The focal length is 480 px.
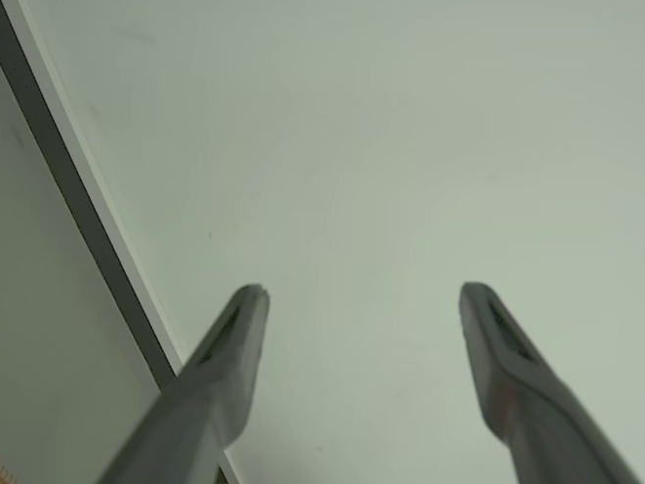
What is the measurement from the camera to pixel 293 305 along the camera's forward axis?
0.767 m

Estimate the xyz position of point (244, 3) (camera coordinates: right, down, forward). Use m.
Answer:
(-0.091, -0.281, 0.572)

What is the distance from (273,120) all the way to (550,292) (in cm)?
47.8

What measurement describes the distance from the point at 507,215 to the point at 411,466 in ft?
1.828

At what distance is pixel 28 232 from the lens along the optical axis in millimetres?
658

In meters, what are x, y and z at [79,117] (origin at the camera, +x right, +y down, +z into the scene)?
(-0.328, -0.168, 0.663)

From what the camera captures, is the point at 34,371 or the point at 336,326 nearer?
the point at 34,371

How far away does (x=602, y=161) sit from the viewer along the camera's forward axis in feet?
1.976

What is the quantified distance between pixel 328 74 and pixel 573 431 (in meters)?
0.585

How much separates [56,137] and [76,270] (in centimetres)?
19.8

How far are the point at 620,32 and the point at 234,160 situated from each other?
1.653ft

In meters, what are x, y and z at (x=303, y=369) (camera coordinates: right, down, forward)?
(-0.032, 0.225, 0.826)

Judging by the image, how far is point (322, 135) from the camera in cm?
63.4

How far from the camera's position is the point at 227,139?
2.139ft

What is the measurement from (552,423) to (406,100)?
0.578m

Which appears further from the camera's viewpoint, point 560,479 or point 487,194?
point 487,194

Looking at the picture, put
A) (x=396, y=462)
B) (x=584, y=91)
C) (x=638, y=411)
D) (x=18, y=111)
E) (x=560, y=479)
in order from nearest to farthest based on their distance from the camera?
1. (x=560, y=479)
2. (x=584, y=91)
3. (x=18, y=111)
4. (x=638, y=411)
5. (x=396, y=462)

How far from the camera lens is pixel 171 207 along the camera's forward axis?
71.1cm

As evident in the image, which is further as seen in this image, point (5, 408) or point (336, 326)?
point (336, 326)

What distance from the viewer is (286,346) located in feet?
2.650

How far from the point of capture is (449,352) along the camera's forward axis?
0.773 m

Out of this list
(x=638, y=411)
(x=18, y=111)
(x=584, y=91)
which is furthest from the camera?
(x=638, y=411)

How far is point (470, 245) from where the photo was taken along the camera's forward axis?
0.681 m
